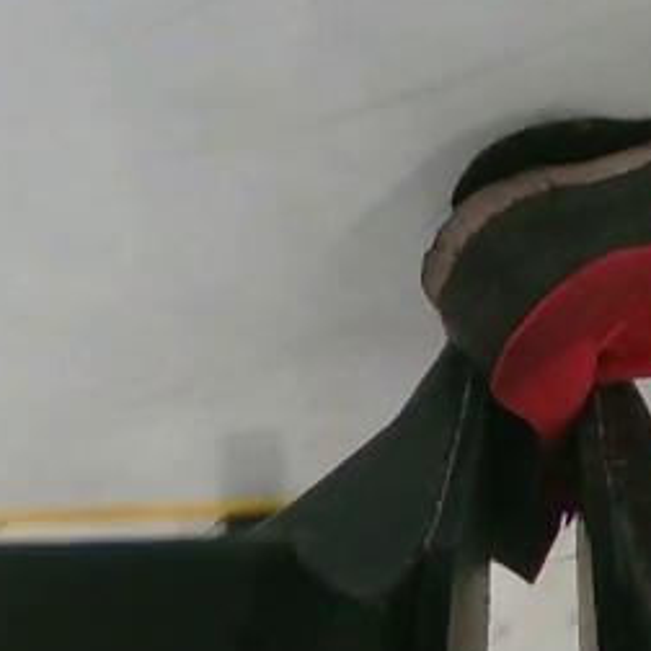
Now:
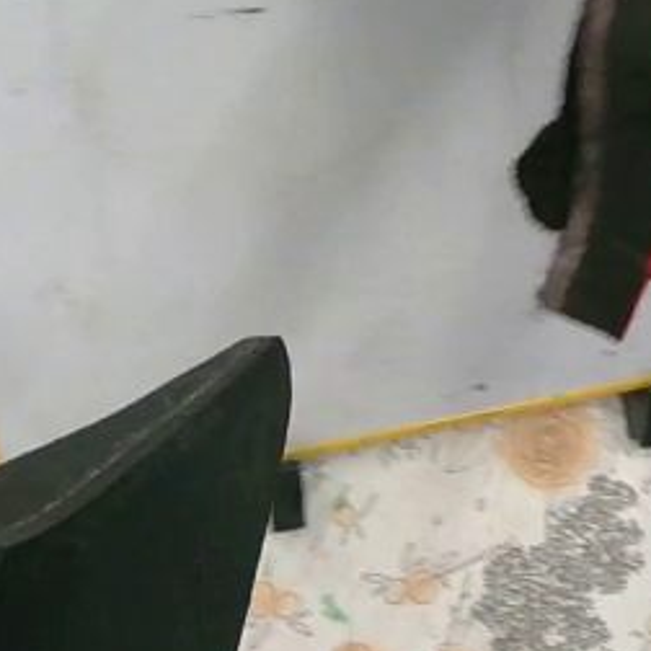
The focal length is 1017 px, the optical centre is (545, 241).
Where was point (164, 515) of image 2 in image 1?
on the gripper
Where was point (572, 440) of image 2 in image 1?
out of view
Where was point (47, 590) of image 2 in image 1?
on the gripper
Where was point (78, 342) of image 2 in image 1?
out of view
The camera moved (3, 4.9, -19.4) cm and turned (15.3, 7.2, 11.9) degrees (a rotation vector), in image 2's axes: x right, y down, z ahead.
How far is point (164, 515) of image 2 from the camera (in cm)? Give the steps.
In image 1: it moves with the camera, so can't triangulate
Estimated depth ≈ 10.2 cm
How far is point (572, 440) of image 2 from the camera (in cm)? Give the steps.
In image 1: out of view, so can't triangulate
Estimated depth ≈ 42.9 cm
